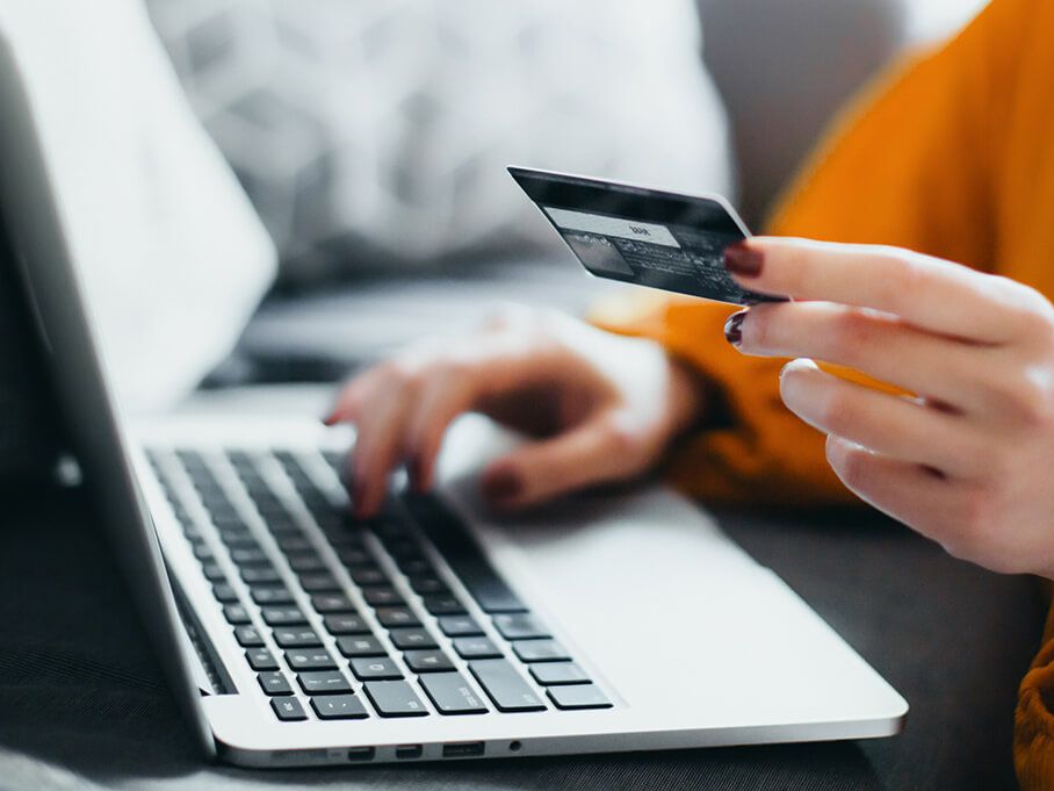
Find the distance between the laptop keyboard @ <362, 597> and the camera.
Roughly 23.4 in.
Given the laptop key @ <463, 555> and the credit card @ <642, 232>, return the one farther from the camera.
The laptop key.
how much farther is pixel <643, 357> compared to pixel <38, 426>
Roughly 5.5 in.
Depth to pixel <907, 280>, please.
Roughly 18.3 in.
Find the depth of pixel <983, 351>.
Roughly 18.7 in.
